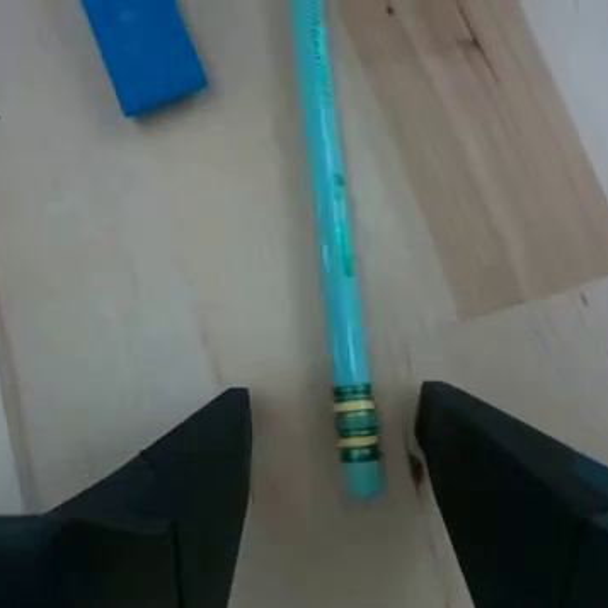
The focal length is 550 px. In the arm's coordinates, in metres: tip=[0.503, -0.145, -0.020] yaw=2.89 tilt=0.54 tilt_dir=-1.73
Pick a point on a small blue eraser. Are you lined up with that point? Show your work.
Small blue eraser: at (145, 43)
Spot straight below the gripper: (335, 408)
Gap right in the picture ≈ -0.035 m
Gap up in the picture ≈ 0.067 m
Picture right, in the arm's axes = (cos(yaw), sin(yaw)) = (cos(2.89), sin(2.89)) = (-0.969, 0.249)
Picture up, in the arm's axes = (-sin(yaw), cos(yaw)) = (-0.249, -0.969)
Move = gap right · picture right + gap up · picture up = -0.035 · (-0.969, 0.249) + 0.067 · (-0.249, -0.969) = (0.017, -0.074) m
New position = tip + move = (0.503, -0.145) + (0.017, -0.074) = (0.520, -0.219) m
Length of the move = √(0.017² + (-0.074)²) = 0.076 m
Lined up (within 0.02 m)? 0.076 ≥ 0.02, so no
